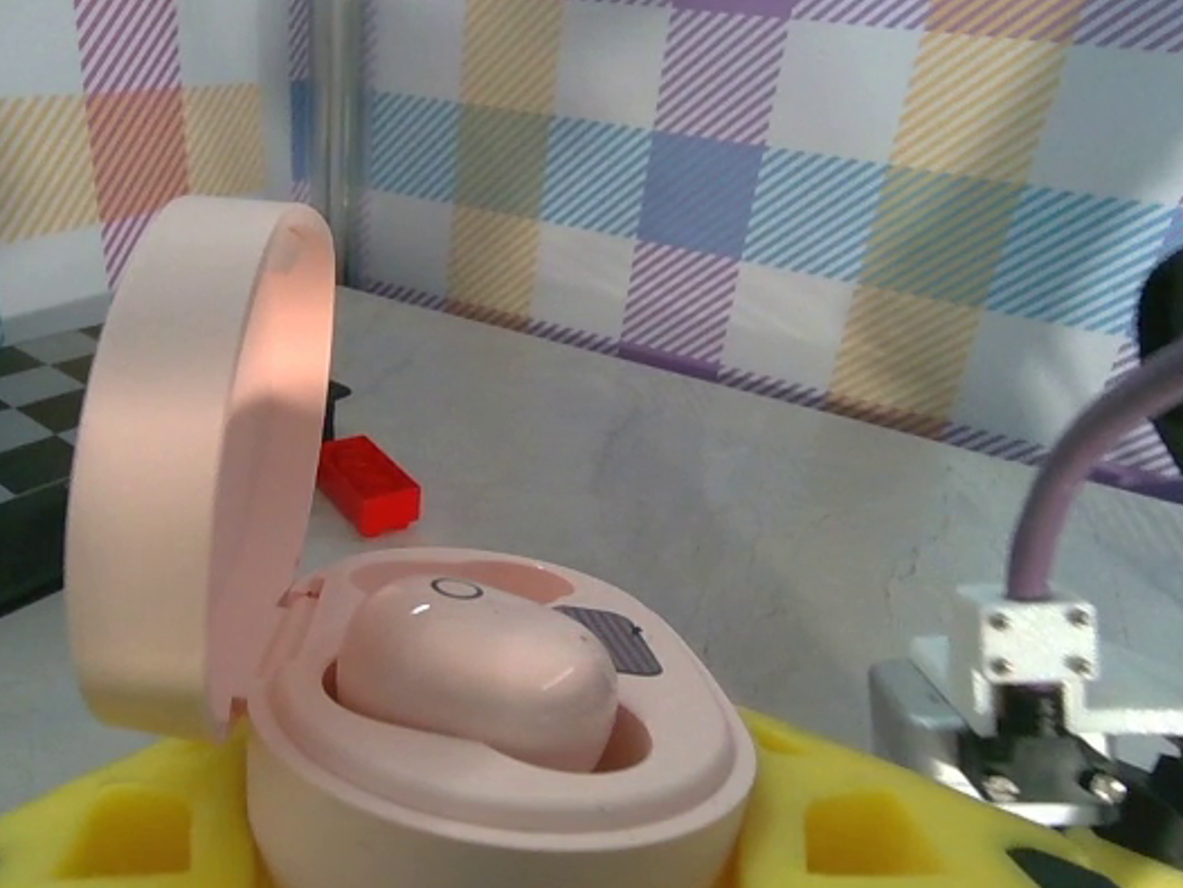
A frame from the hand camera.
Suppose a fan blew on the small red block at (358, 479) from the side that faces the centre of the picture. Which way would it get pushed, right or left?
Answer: Left
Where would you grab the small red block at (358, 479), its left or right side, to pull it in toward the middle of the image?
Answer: Right
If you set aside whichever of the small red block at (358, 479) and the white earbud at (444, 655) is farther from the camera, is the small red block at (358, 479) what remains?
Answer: No
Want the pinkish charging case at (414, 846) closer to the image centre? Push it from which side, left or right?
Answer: Left
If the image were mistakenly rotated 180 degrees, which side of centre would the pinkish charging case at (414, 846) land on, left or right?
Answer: Right
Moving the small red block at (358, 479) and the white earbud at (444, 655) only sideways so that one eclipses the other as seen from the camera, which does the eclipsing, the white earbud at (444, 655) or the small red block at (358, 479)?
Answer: The white earbud
